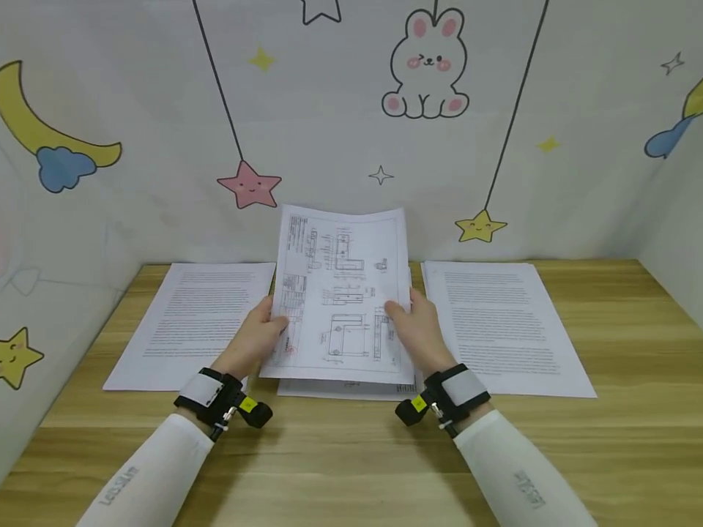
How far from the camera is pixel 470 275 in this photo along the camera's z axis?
0.700m

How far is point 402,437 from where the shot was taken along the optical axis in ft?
1.540

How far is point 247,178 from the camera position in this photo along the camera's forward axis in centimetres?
58.2

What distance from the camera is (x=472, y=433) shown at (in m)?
0.395

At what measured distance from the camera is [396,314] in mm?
496

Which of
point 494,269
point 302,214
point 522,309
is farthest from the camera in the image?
point 494,269

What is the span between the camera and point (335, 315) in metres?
0.534

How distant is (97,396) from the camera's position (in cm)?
51.8

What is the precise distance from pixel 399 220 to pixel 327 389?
1.008 feet

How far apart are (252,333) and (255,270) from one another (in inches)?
11.82

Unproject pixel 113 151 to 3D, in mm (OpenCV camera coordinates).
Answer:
(-370, -194, 546)

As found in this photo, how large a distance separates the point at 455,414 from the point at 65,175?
691 mm

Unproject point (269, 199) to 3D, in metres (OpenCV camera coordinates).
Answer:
(-0.142, -0.122, 0.614)

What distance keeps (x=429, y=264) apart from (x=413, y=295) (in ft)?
0.719

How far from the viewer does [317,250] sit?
0.580 metres

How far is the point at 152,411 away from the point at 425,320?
1.377 ft

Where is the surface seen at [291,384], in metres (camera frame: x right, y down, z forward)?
(-0.089, 0.199, 0.527)

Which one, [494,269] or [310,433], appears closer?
[310,433]

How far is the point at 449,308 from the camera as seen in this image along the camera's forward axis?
0.641m

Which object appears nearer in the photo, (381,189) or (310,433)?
(310,433)

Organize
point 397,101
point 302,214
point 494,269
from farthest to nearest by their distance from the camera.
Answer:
point 494,269 > point 302,214 > point 397,101

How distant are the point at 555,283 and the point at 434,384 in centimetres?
39.6
